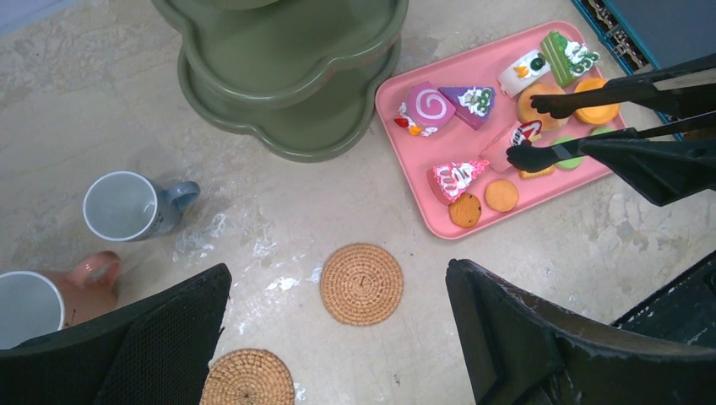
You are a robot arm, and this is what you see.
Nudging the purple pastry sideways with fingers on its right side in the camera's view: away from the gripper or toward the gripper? toward the gripper
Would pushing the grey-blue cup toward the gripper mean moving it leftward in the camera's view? no
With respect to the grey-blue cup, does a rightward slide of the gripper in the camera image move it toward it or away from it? away from it
